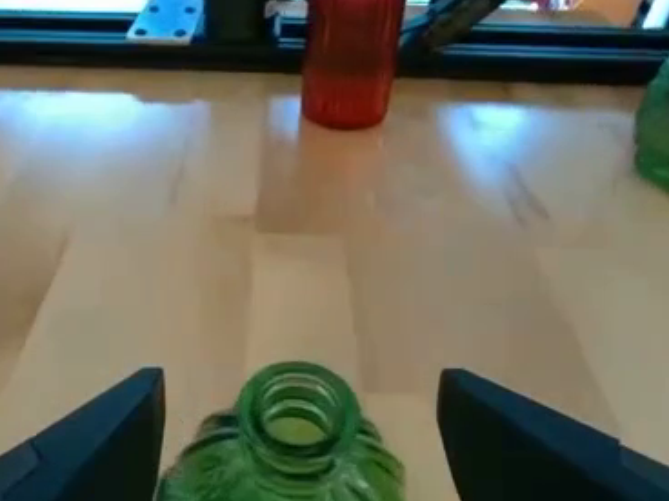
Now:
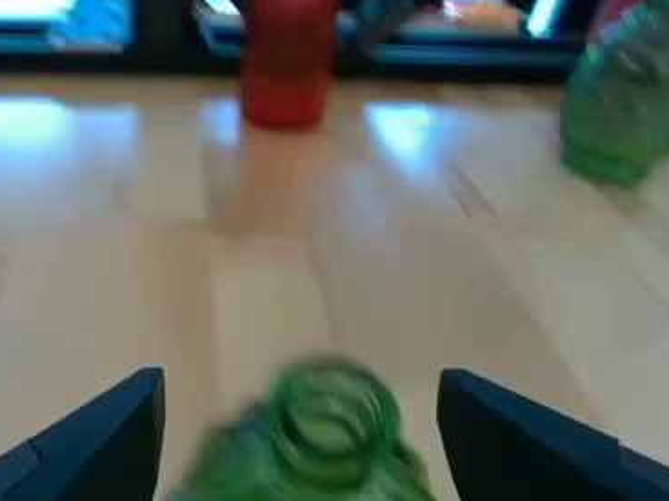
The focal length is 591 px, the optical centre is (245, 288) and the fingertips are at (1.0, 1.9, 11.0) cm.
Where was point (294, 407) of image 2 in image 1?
[263, 404]
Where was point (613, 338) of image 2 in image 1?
[654, 356]
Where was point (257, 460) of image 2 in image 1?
[233, 451]
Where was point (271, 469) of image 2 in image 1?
[243, 460]
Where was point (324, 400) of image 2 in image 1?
[292, 398]
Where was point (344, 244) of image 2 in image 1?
[386, 245]
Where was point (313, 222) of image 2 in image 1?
[356, 222]
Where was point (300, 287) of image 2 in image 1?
[333, 286]
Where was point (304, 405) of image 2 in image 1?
[273, 403]
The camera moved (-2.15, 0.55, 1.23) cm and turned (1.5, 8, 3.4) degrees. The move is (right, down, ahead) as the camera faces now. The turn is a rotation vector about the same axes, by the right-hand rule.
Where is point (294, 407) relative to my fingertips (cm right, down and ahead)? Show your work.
In image 1: (263, 404)
Lens distortion: small
With the camera's turn undone = (263, 404) rotated by (-1.5, -8, -3.4) degrees = (188, 422)
Parallax in x = 188 - 294 = -106 px
Pixels from centre = 188 - 245 = -57 px
Depth = (focal length * move right - pixels from centre * move ahead) / parallax = (591 * (-2.15) - (-57) * 1.23) / (-106) = (-1270.65 - (-70.11)) / (-106) = -1200.54 / (-106) = 11.3 cm
Right of the camera = (x - centre x) * depth / focal length = (294 - 245) * 11.3 / 591 = 0.9 cm
Down from the camera = (y - centre y) * depth / focal length = (407 - 288) * 11.3 / 591 = 2.3 cm
Offset = (right, down, depth) - fingertips = (0.9, 2.3, 11.3) - (1.0, 1.9, 11.0) = (-0.1, 0.4, 0.3) cm
Between the fingers? yes
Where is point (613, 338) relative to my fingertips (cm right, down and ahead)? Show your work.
In image 1: (654, 356)
Lens distortion: small
With the camera's turn undone = (654, 356) rotated by (-1.5, -8, -3.4) degrees = (546, 345)
Parallax in x = 546 - 613 = -67 px
Pixels from centre = 546 - 245 = 301 px
Depth = (focal length * move right - pixels from centre * move ahead) / parallax = (591 * (-2.15) - 301 * 1.23) / (-67) = (-1270.65 - 370.23) / (-67) = -1640.88 / (-67) = 24.5 cm
Right of the camera = (x - centre x) * depth / focal length = (613 - 245) * 24.5 / 591 = 15.3 cm
Down from the camera = (y - centre y) * depth / focal length = (338 - 288) * 24.5 / 591 = 2.1 cm
Offset = (right, down, depth) - fingertips = (15.3, 2.1, 24.5) - (1.0, 1.9, 11.0) = (14.3, 0.2, 13.5) cm
Between the fingers? no
